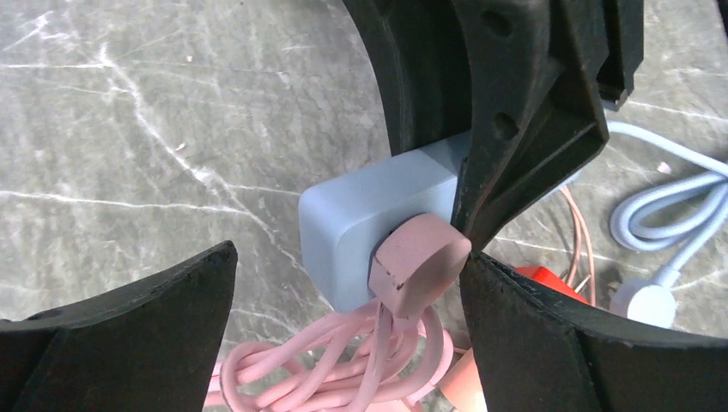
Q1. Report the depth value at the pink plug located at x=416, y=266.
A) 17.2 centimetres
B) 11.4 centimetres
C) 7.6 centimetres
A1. B) 11.4 centimetres

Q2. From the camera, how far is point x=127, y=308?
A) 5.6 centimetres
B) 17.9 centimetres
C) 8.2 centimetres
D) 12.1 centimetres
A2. C) 8.2 centimetres

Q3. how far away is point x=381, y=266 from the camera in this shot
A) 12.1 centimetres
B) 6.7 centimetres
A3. A) 12.1 centimetres

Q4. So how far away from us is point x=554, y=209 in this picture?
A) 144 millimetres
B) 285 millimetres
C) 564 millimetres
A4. B) 285 millimetres

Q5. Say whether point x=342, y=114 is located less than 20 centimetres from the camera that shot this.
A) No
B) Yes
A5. A) No

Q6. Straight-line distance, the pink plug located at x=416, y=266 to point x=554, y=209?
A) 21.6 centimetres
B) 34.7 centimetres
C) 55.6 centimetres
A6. A) 21.6 centimetres

